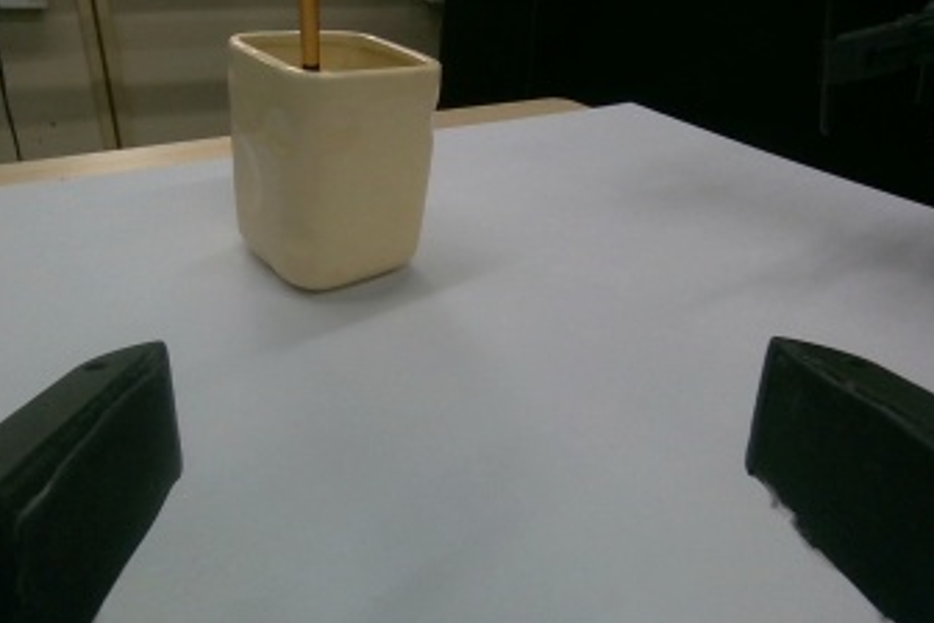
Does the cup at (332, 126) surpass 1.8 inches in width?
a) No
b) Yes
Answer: b) Yes
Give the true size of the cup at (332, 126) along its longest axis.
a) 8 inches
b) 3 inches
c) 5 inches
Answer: c) 5 inches
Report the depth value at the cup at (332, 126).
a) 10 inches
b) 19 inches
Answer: a) 10 inches
